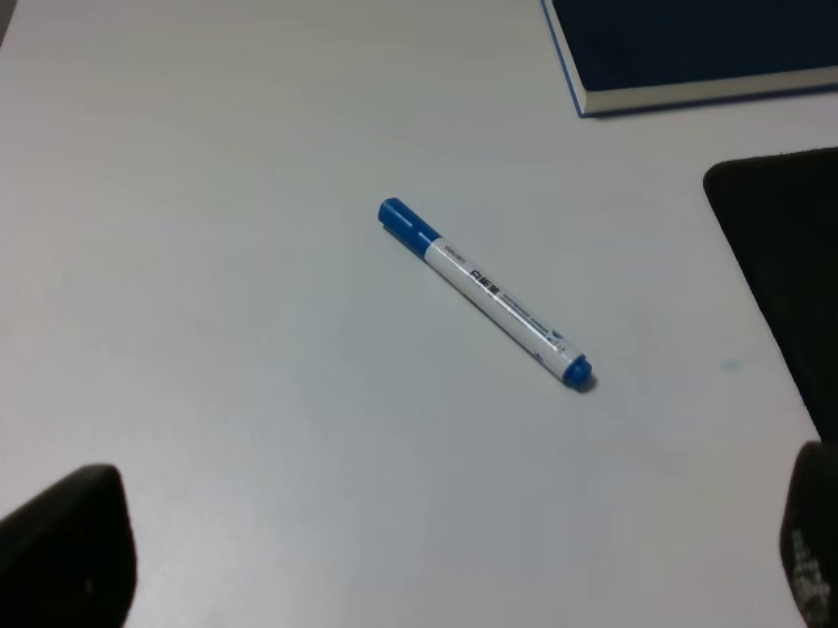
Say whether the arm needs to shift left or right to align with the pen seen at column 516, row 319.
Right.
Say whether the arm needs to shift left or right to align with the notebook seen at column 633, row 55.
Right.
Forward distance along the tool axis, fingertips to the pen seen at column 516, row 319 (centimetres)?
24.4 centimetres.
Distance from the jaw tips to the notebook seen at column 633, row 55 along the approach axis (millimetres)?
397 millimetres.
